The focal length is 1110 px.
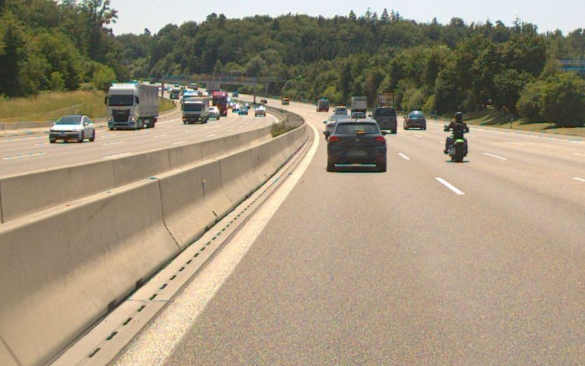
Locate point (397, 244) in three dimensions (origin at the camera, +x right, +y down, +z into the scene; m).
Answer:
(1.27, 0.71, 13.39)

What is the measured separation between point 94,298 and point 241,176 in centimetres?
1284

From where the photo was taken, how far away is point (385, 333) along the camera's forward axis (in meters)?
7.96

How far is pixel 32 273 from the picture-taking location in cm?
731

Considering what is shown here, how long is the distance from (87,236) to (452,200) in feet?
40.1

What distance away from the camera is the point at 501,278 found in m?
10.7

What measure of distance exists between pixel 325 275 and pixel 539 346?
3.60 meters

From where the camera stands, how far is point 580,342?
7.54 m

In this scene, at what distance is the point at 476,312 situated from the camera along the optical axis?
29.3 feet

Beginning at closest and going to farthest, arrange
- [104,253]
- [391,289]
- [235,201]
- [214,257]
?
[104,253]
[391,289]
[214,257]
[235,201]

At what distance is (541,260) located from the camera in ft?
38.7

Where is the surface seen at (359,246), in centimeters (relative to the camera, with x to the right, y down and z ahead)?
(79, 71, 1315)

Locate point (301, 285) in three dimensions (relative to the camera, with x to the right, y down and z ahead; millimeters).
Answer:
(83, 885, 10190)

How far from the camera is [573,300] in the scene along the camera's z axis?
30.6ft

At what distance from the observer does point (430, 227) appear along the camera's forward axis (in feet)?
50.6

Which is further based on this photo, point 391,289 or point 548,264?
point 548,264

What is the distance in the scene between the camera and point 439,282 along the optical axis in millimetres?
10426

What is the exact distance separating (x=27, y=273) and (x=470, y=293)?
411 centimetres

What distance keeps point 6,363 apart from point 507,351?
10.3 ft

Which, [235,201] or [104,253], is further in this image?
[235,201]

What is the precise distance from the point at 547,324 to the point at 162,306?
3097 mm

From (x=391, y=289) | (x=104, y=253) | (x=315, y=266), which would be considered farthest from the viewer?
(x=315, y=266)

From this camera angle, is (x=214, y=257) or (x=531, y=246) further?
(x=531, y=246)
